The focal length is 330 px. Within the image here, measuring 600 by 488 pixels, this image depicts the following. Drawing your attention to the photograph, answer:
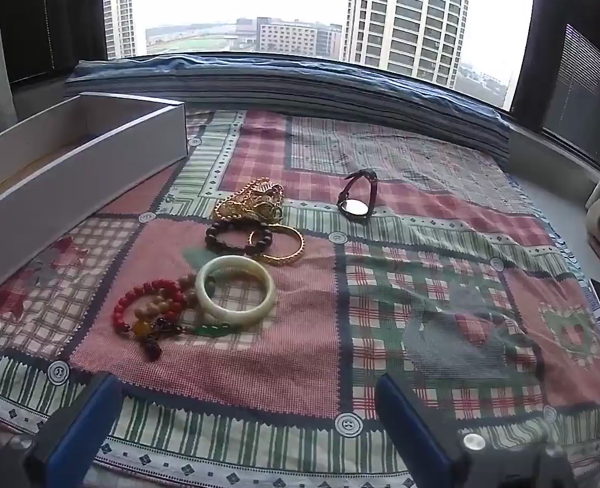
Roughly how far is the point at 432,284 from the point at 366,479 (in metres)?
0.240

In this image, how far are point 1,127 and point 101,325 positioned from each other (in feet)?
3.083

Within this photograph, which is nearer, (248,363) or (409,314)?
(248,363)

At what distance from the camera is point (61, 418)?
0.062m

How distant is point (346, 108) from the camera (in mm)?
717

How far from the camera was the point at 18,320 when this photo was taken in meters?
0.237

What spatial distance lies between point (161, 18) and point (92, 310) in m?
0.875

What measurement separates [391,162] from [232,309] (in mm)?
447

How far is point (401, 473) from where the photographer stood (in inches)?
7.68

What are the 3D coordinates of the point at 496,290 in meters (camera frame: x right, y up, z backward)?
(0.266, -0.053, -0.377)

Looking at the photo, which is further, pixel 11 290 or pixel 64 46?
pixel 64 46

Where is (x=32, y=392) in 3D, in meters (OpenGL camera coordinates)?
(-0.227, -0.125, -0.186)

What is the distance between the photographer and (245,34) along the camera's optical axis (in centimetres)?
76.6

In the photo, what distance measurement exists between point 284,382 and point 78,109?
639mm

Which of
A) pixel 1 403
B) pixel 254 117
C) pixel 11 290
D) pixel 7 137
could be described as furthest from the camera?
pixel 254 117

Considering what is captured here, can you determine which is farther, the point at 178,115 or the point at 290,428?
the point at 178,115

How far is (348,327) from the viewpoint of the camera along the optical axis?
0.304m

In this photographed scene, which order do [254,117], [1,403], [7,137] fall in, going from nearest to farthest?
[1,403]
[7,137]
[254,117]

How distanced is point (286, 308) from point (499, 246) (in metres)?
0.369

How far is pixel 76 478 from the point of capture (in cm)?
5.4

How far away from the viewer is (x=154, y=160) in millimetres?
463

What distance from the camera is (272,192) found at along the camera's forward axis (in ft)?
1.452

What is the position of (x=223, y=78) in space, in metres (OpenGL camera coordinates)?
(-0.164, 0.397, -0.684)
